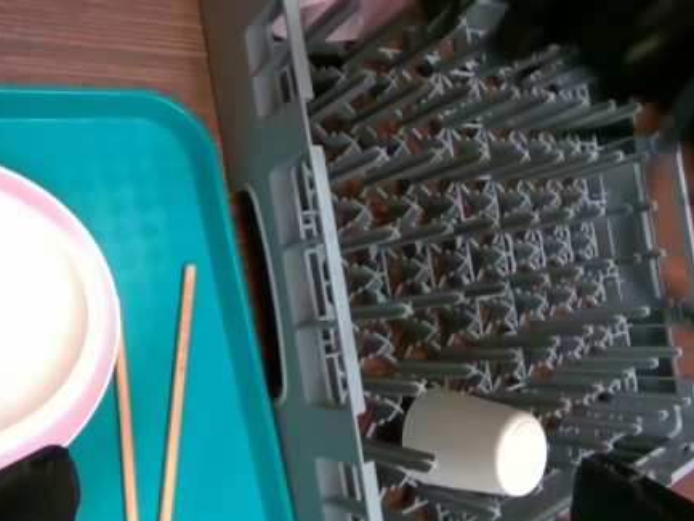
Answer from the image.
[request] Assuming grippers parked at each side edge of the image and the closer one picks things up, will the left gripper pick up the teal plastic tray located at (109, 146)?
[reply] Yes.
[request] Scanning the photo from its right edge to its left, does the centre come after or before the teal plastic tray located at (109, 146)?
[reply] Before.
